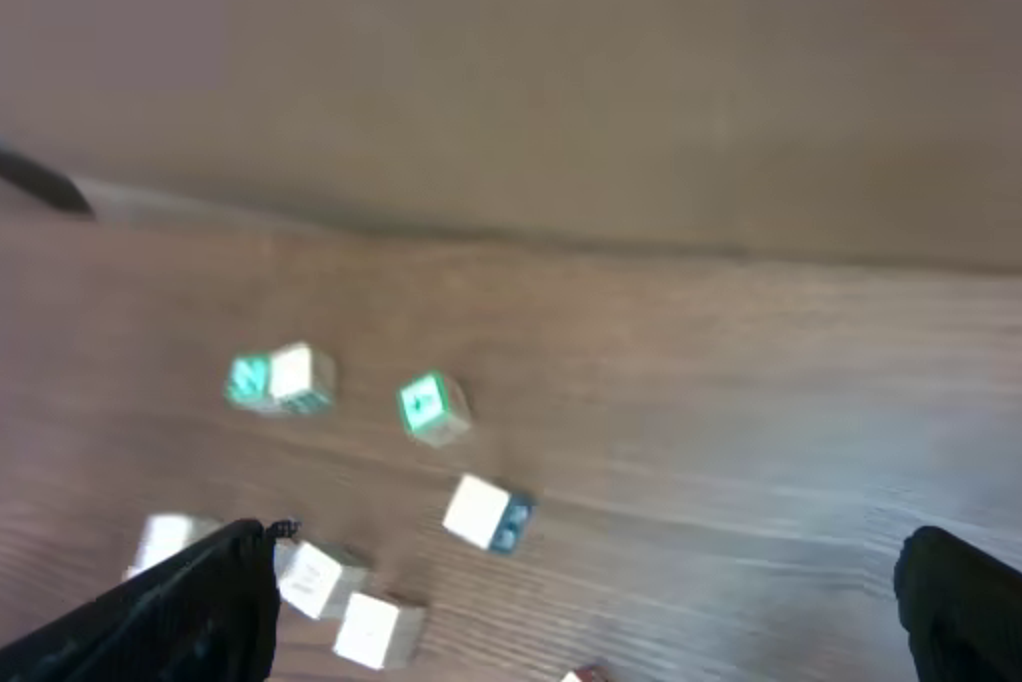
Q1. What's the depth to the numbered cube near (433, 401)?
A: 131.7 cm
B: 20.9 cm
C: 38.6 cm
D: 71.3 cm
A1. C

Q2. How wide does the numbered cube near (433, 401) measure?
A: 1.3 cm
B: 2.2 cm
C: 3.9 cm
D: 6.8 cm
A2. C

